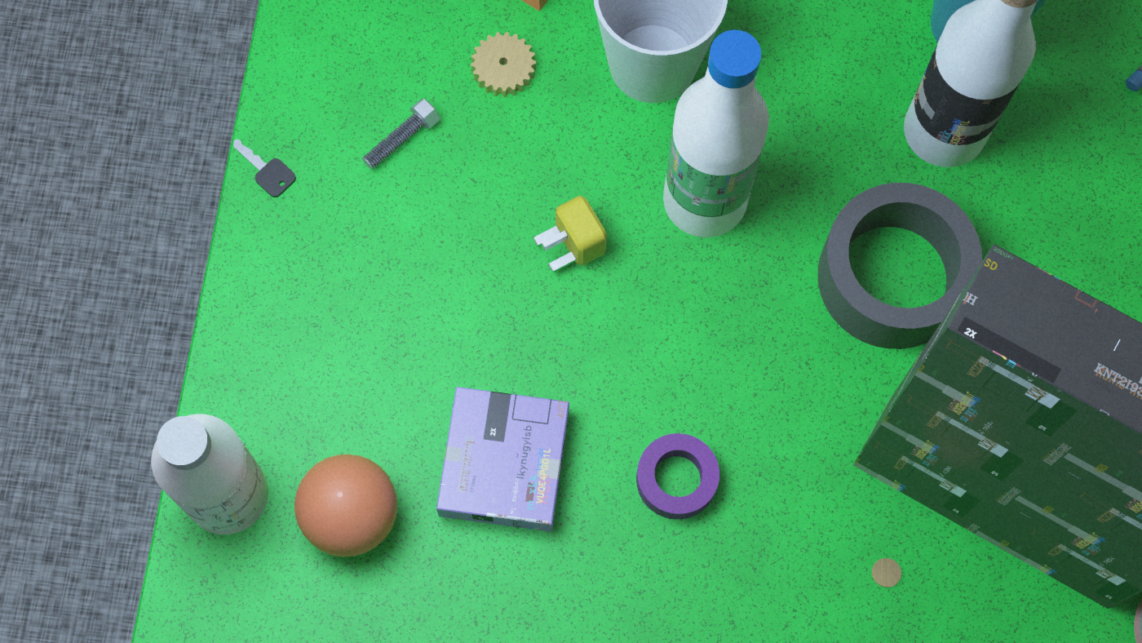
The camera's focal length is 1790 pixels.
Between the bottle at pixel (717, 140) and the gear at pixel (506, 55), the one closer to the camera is the bottle.
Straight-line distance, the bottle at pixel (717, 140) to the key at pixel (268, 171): 34 centimeters.
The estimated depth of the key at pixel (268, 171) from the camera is 127 centimeters.
